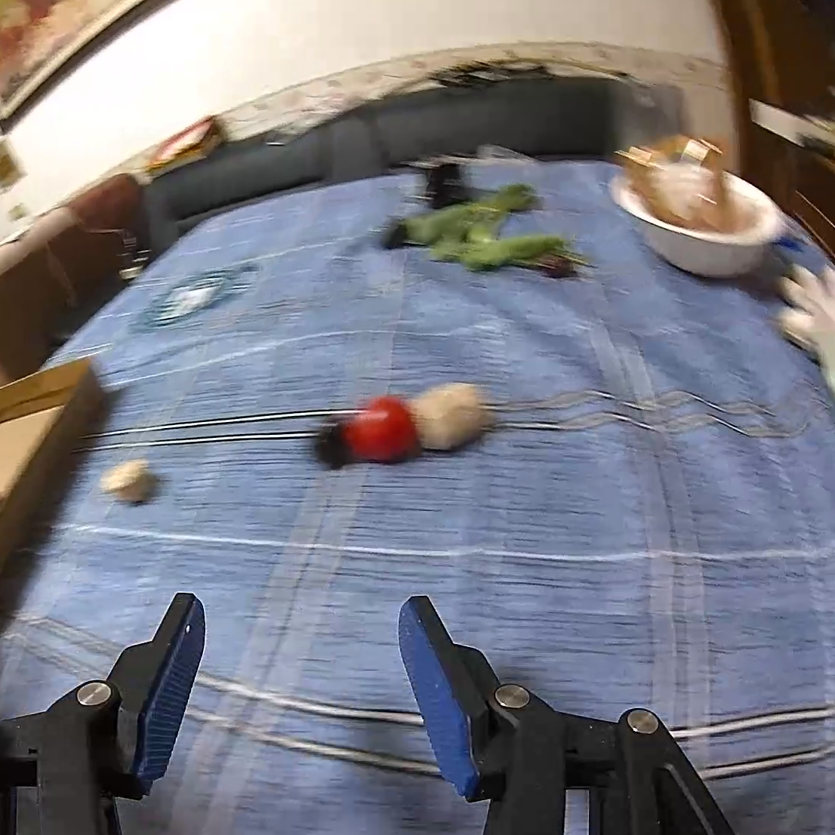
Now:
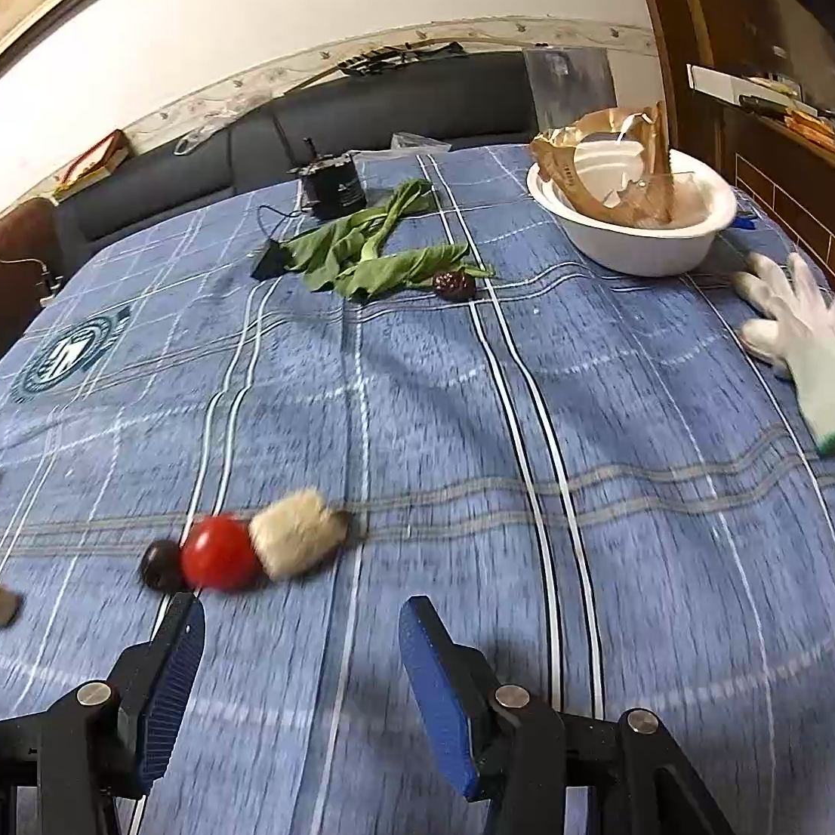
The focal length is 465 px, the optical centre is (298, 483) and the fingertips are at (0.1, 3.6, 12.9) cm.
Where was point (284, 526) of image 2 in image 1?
[448, 405]
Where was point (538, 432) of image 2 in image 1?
[636, 370]
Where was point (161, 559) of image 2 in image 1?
[325, 436]
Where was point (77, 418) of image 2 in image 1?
[215, 342]
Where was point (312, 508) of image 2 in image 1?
[472, 394]
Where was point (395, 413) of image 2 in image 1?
[522, 347]
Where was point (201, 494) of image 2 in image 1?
[360, 395]
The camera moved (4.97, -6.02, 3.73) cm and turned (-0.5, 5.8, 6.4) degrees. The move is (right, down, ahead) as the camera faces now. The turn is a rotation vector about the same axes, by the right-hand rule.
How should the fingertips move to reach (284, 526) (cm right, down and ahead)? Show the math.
In image 1: (448, 405)
Lens distortion: small
With the camera's turn undone = (448, 405) rotated by (0.5, -5.8, -6.4) degrees = (388, 390)
Disparity in y = 390 - 526 = -136 px
Pixels from centre = 390 - 483 = -93 px
Depth = (focal length * move down - pixels from centre * move ahead) / disparity = (465 * (-6.02) - (-93) * 3.73) / (-136) = (-2799.3 - (-346.89)) / (-136) = -2452.41 / (-136) = 18.0 cm
Right of the camera = (x - centre x) * depth / focal length = (284 - 298) * 18.0 / 465 = -0.5 cm
Down from the camera = (y - centre y) * depth / focal length = (526 - 483) * 18.0 / 465 = 1.7 cm
From the fingertips = (right, down, depth) - fingertips = (-0.5, 1.7, 18.0) - (0.1, 3.6, 12.9) = (-0.6, -1.9, 5.1) cm
Is that point where the fingertips would close? no
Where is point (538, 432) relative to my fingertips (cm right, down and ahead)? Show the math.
In image 1: (636, 370)
Lens distortion: too large to triangulate
Depth by eye: about 17.6 cm
Right of the camera: about 10.1 cm
Down from the camera: about -2.1 cm
From the fingertips = (right, down, depth) - fingertips = (10.1, -2.1, 17.6) - (0.1, 3.6, 12.9) = (10.0, -5.7, 4.7) cm
Is that point where the fingertips would close? no
